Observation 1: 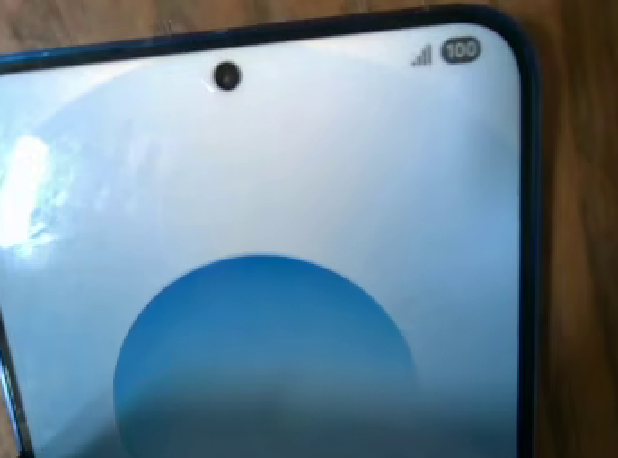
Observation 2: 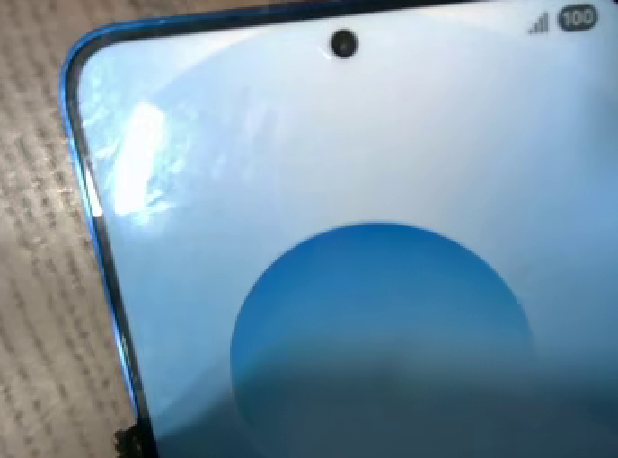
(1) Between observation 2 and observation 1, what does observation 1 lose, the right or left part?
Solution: left
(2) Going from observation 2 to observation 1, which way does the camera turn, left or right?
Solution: right
